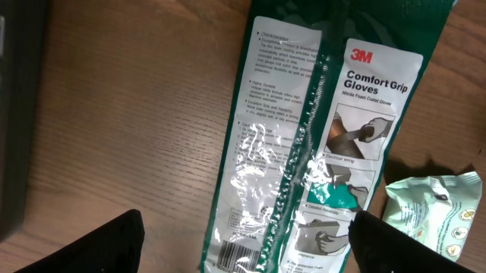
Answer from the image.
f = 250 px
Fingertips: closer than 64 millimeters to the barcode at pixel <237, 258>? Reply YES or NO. NO
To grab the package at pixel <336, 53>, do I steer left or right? Right
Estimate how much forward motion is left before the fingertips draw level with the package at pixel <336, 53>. 11.5 centimeters
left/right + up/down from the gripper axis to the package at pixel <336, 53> Right by 6.7 centimeters, then up by 4.8 centimeters
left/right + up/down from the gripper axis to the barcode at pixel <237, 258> Left by 0.6 centimeters, then down by 13.0 centimeters
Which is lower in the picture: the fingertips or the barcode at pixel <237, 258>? The barcode at pixel <237, 258>
